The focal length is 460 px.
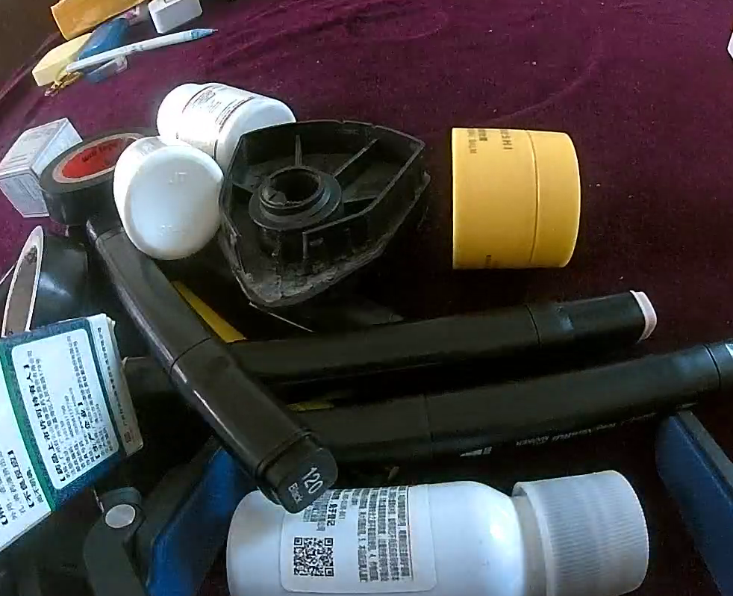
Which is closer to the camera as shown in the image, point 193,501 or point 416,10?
point 193,501

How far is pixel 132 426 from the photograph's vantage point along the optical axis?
9.9 centimetres

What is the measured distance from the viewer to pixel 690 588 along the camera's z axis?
0.241 ft

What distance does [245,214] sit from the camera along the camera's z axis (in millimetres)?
119

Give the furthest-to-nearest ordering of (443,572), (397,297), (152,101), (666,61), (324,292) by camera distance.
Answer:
1. (152,101)
2. (666,61)
3. (397,297)
4. (324,292)
5. (443,572)

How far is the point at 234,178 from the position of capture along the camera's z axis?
12.4cm

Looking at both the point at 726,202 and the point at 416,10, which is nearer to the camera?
the point at 726,202

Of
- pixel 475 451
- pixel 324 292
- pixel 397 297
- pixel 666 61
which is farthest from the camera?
pixel 666 61

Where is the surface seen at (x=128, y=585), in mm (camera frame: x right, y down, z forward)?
(-40, 44, 54)

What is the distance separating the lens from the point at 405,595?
0.07 m

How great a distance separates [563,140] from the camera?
4.14 inches

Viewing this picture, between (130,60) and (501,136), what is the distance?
0.31 meters

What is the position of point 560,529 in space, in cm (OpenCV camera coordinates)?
(3.2, 4.2, 6.8)

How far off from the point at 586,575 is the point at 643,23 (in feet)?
0.96

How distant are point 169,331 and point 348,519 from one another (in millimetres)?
57

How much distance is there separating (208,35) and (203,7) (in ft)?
0.23

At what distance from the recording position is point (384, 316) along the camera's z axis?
0.385 ft

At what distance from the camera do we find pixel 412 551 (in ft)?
0.23

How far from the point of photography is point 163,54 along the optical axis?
270 mm

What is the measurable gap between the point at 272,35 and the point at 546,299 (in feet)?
0.76

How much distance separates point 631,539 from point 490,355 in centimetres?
5.1

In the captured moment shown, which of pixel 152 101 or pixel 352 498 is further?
pixel 152 101

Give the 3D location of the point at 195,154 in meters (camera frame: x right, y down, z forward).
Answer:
(-0.053, -0.042, 0.127)
